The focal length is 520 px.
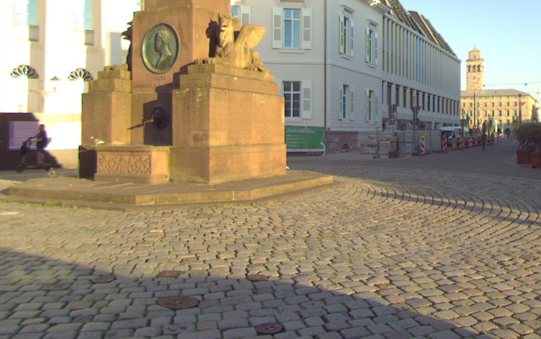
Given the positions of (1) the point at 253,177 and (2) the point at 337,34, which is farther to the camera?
(2) the point at 337,34

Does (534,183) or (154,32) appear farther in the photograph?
(534,183)

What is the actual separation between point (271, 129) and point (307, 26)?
27.6m

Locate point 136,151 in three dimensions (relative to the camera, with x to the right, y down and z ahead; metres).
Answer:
(-2.58, -0.36, 10.77)

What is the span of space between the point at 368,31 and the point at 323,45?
31.9 ft

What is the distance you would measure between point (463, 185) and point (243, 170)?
5.22 metres

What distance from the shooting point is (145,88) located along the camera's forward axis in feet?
39.0

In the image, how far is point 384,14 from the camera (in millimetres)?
50221

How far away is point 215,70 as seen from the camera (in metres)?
10.6

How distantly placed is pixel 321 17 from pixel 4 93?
20810mm

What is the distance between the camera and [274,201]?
30.3 ft

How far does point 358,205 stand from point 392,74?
1807 inches

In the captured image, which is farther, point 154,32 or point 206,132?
point 154,32

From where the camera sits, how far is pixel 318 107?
3866 centimetres

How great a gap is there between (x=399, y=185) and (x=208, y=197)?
191 inches

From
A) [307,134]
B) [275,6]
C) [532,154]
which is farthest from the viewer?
[275,6]

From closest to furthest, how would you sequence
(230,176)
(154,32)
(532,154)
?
(230,176) → (154,32) → (532,154)

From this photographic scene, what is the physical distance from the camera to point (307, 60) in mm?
38422

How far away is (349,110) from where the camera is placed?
4203 cm

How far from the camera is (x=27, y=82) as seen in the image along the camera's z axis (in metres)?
33.7

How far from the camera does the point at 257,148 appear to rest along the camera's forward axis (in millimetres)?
11932

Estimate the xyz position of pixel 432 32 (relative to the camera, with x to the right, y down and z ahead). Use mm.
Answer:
(23427, -18994, 71732)

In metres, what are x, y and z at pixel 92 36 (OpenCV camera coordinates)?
(-11.09, -8.15, 34.46)
